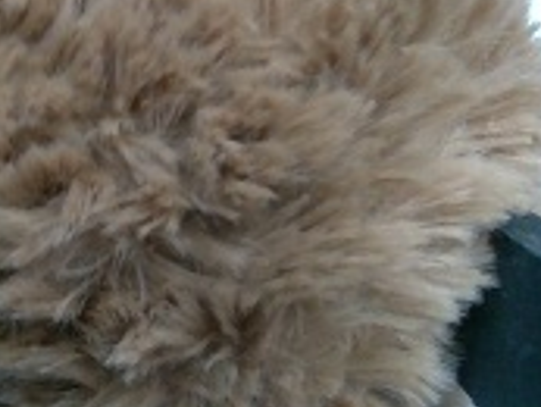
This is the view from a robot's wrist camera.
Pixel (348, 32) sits 8.4 cm from the camera.
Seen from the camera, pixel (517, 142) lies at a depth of 9.3 cm.
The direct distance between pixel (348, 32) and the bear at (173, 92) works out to 2.2 cm.
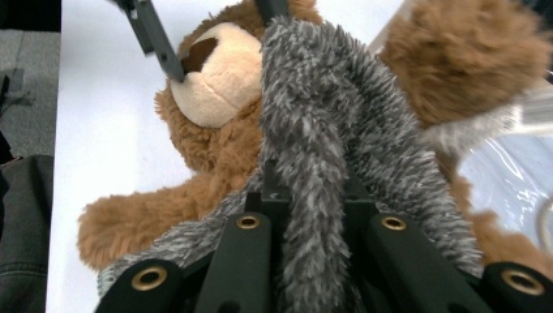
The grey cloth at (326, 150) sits 7.9 cm from the camera.
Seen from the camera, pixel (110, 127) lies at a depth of 25.0 cm.
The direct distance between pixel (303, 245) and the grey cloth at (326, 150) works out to 2.7 cm.
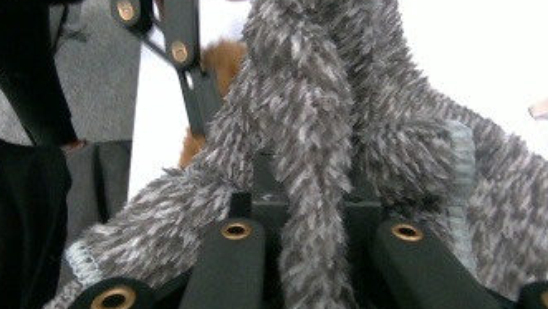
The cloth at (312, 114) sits 8.2 cm from the camera.
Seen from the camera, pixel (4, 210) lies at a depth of 28.8 cm.
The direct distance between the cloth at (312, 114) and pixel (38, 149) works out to 38.7 cm.
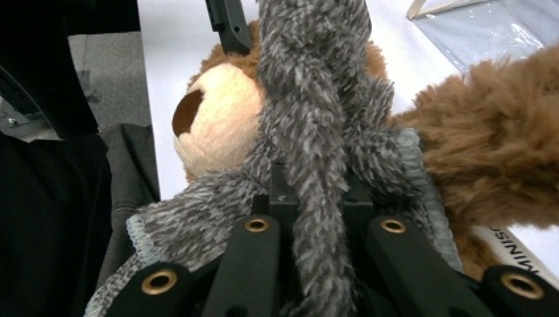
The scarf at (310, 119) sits 8.4 cm from the camera.
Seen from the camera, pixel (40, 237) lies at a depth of 24.1 cm.
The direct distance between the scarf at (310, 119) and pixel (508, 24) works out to 37.0 cm.
